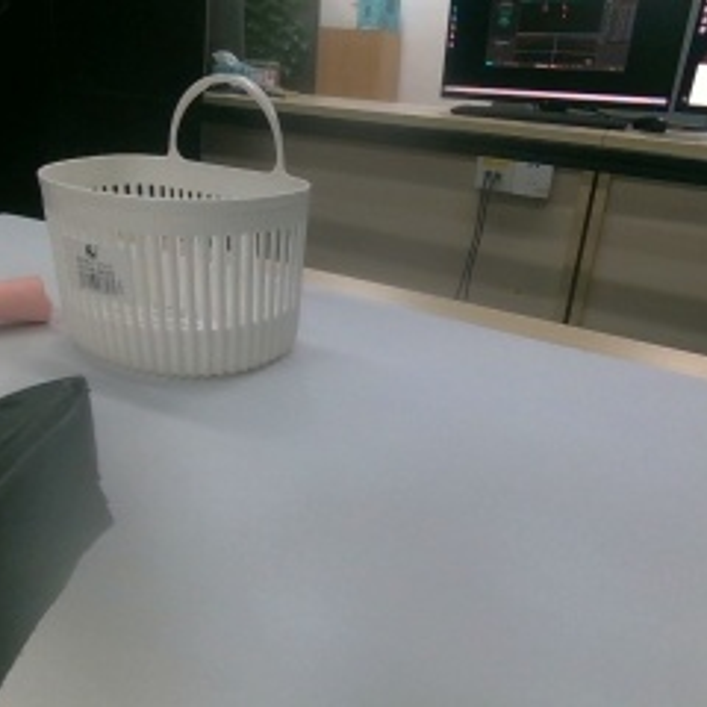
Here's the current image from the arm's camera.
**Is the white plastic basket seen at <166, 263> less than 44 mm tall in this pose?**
No.

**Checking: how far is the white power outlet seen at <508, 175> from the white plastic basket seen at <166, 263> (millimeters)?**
1259 mm.

